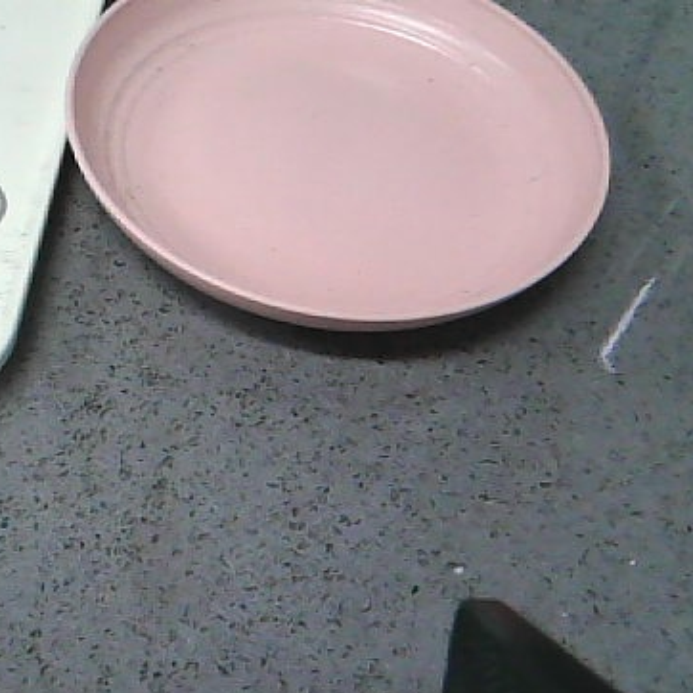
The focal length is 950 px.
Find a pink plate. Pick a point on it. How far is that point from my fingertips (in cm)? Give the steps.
Where the fingertips would meet: pixel (206, 666), depth ≈ 12.0 cm
Pink plate: pixel (339, 163), depth ≈ 36.7 cm
Ahead = object depth - fingertip depth = 36.7 - 12.0 = 24.7 cm
Right of the fingertips ≈ 5.1 cm
Down from the fingertips ≈ -13.3 cm
Total distance = sqrt(ahead^2 + right^2 + down^2) = sqrt(24.7^2 + 5.1^2 + (-13.3)^2) = 28.5 cm
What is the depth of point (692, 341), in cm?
33.8
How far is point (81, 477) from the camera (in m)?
0.290
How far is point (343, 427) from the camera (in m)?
0.307
